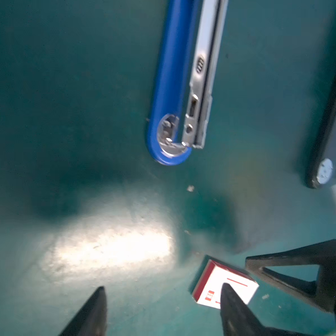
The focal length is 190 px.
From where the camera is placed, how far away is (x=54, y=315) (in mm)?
129

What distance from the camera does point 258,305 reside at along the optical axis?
0.234 m

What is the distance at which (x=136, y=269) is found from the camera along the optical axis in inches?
6.01

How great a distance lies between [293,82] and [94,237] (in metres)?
0.228

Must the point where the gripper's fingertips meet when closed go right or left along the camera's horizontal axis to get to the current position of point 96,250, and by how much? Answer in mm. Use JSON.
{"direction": "left", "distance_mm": 51}

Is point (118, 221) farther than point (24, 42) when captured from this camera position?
Yes

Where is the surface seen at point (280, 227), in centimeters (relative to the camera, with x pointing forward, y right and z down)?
(22.7, 13.5, 6.7)

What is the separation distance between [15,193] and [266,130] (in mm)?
212

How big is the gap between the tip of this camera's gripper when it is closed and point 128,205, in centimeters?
6.7

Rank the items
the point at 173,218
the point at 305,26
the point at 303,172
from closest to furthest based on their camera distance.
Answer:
1. the point at 173,218
2. the point at 305,26
3. the point at 303,172

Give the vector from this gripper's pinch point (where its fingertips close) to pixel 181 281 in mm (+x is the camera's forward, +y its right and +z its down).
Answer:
(85, 16, 45)

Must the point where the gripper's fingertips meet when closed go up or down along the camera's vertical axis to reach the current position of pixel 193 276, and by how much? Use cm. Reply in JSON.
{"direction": "down", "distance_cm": 4.3}

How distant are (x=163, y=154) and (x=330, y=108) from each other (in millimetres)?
211

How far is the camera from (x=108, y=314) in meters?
0.147

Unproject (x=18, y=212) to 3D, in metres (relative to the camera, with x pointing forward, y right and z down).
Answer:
(0.112, -0.093, 0.026)

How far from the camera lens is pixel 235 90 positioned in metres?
0.169

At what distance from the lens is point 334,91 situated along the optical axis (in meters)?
0.223

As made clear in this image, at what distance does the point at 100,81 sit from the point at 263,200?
0.189m

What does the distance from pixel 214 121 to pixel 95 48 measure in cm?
10.1

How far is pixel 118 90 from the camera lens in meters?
0.129

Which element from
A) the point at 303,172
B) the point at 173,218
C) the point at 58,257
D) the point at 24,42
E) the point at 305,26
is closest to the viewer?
the point at 24,42

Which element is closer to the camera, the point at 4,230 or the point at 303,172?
the point at 4,230

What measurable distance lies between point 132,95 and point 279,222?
21.3cm

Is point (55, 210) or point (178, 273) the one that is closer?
point (55, 210)

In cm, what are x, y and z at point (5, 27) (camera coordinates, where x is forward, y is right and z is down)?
(10.1, -8.5, -6.8)

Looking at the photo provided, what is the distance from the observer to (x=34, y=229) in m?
0.117

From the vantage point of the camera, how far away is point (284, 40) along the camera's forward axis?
0.184 meters
